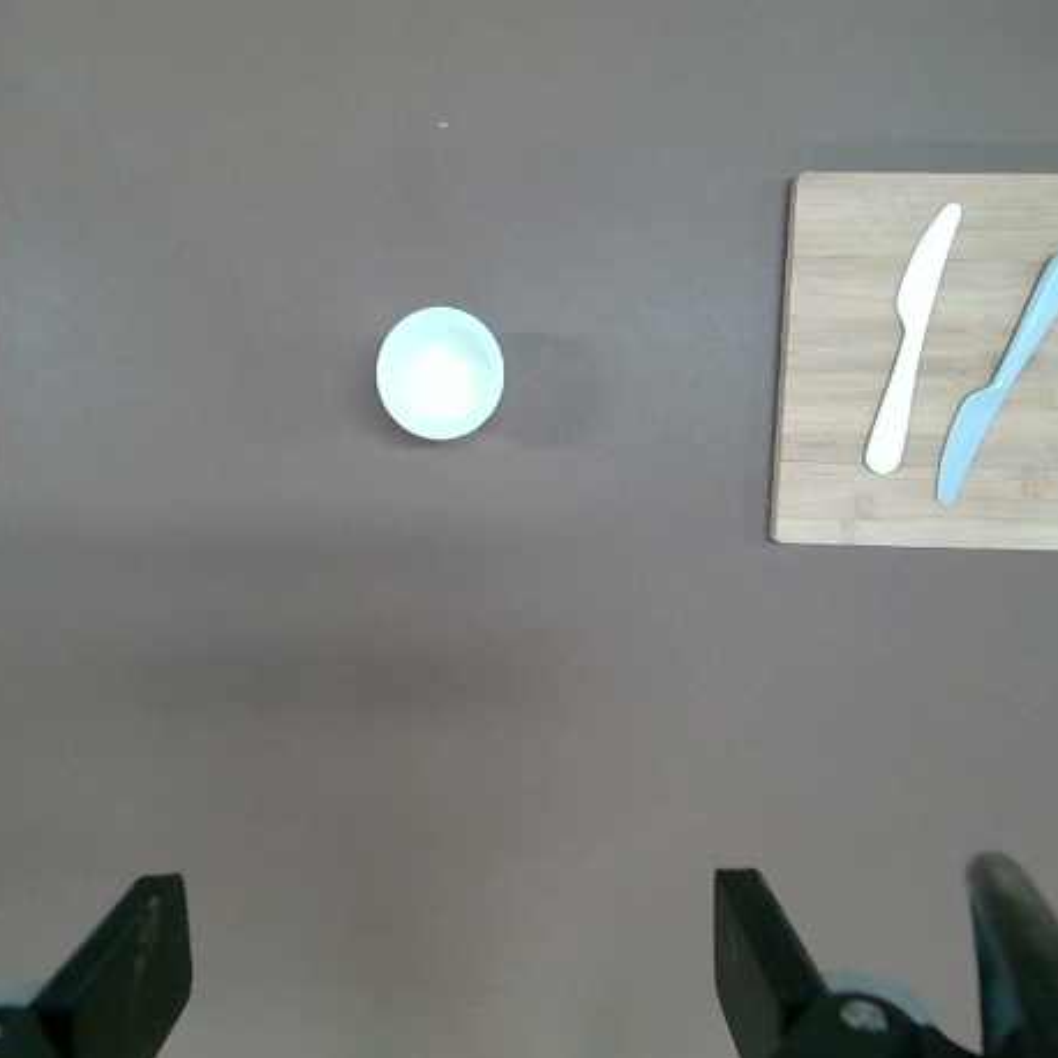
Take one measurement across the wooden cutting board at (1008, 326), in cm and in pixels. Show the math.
True size ≈ 23.7 cm
Opposite edges: (1007, 545), (1009, 175)
Size in pixels = √((1009 - 1007)² + (545 - 175)²) = 370 px
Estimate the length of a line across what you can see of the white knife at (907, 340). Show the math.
True size ≈ 17.0 cm
Opposite edges: (875, 472), (940, 210)
Size in pixels = √((940 - 875)² + (472 - 210)²) = 270 px
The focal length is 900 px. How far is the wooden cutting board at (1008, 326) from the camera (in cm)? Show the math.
Distance from the camera = focal length · true size / size in pixels = 900 · 23.7 / 370 = 57.6 cm
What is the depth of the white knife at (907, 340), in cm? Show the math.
Distance from the camera = focal length · true size / size in pixels = 900 · 17.0 / 270 = 56.7 cm
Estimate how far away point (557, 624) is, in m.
0.632
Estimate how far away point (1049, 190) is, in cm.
56.0
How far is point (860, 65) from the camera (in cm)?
56.5
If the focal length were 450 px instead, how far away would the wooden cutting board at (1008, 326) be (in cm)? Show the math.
Distance from the camera = focal length · true size / size in pixels = 450 · 23.7 / 370 = 28.8 cm
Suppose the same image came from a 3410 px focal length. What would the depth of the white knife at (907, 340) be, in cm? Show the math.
Distance from the camera = focal length · true size / size in pixels = 3410 · 17.0 / 270 = 214.7 cm
